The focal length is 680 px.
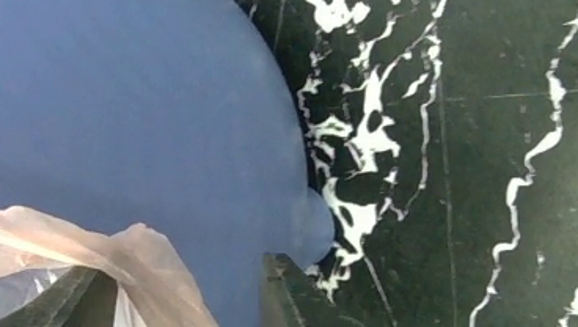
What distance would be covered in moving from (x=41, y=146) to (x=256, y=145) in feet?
0.291

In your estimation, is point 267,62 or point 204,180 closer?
point 204,180

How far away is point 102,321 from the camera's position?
12.9 centimetres

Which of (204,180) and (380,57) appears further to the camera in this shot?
(380,57)

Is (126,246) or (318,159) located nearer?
(126,246)

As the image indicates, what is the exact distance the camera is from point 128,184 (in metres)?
0.216

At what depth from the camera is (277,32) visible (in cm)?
29.3

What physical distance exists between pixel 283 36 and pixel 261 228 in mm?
84

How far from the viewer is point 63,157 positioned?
7.80 inches

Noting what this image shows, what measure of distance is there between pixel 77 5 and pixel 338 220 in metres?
0.139

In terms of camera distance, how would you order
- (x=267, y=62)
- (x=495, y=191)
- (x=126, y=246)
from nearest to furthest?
(x=126, y=246), (x=495, y=191), (x=267, y=62)

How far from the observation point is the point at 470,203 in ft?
0.823

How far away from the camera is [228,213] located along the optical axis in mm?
247

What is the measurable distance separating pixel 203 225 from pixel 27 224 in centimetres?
10.7

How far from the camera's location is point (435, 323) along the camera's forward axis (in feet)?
0.888

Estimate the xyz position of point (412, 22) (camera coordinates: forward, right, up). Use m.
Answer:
(0.252, 0.043, 0.050)

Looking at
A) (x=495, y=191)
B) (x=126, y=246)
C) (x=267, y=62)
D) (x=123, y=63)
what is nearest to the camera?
(x=126, y=246)

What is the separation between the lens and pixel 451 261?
0.260m

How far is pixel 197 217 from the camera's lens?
0.236 metres

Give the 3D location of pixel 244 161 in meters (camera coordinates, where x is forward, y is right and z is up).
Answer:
(0.253, -0.017, 0.001)

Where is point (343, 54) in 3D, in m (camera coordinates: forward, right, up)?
(0.274, 0.020, 0.043)

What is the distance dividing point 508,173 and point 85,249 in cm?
15.7

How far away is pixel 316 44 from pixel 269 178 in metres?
0.060
